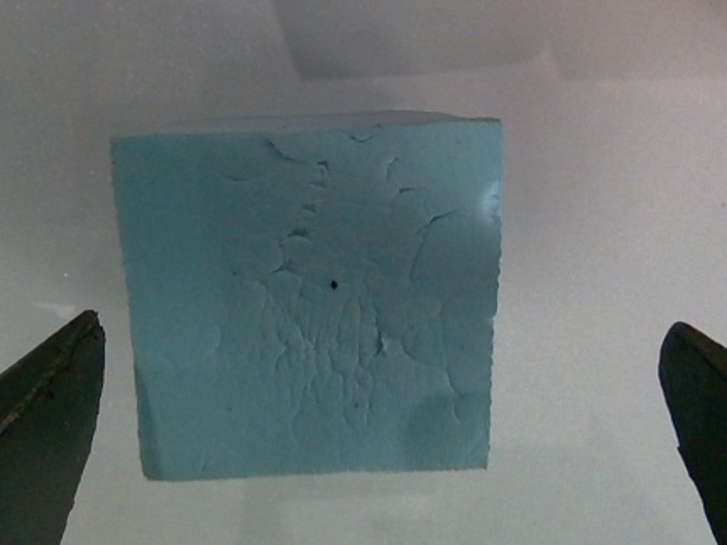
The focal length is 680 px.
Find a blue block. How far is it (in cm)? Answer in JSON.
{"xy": [313, 259], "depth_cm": 10.7}
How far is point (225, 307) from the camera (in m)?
0.107
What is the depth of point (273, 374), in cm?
10.9
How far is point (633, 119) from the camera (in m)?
0.168
